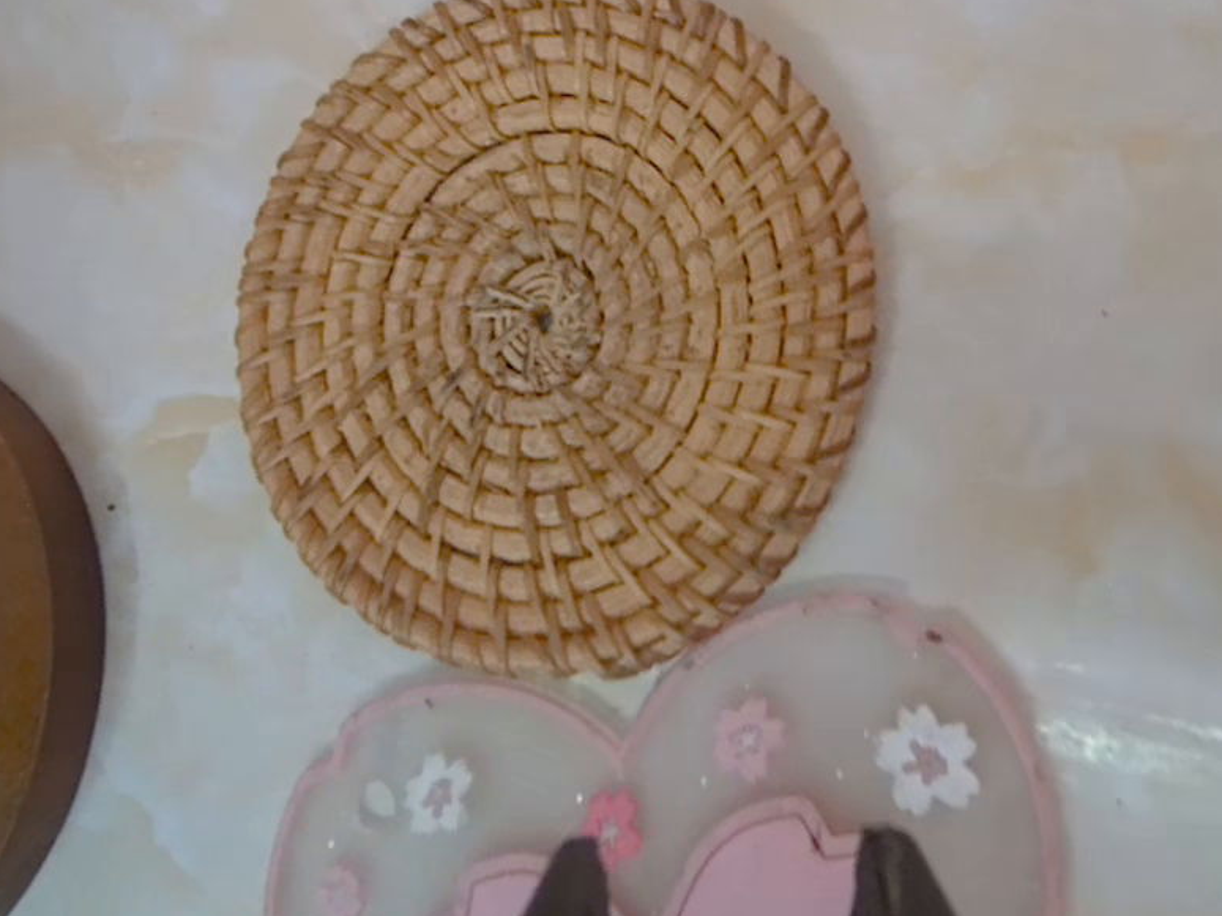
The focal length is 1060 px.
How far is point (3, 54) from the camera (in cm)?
20.8
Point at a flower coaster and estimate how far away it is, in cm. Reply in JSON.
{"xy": [844, 714], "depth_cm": 15.7}
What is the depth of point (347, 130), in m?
0.18
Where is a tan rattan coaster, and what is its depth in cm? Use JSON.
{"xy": [560, 301], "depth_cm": 17.3}
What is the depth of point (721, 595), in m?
0.16
